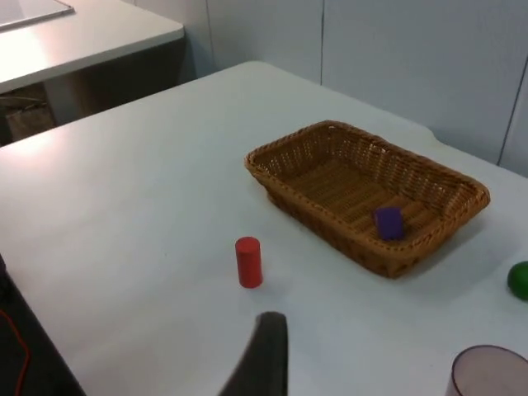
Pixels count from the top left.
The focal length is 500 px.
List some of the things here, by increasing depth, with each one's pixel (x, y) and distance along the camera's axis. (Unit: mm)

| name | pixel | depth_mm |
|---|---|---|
| clear plastic cup | [484, 370] | 425 |
| green ball | [517, 280] | 570 |
| red cylinder | [247, 248] | 575 |
| purple block | [388, 221] | 647 |
| brown wicker basket | [330, 176] | 776 |

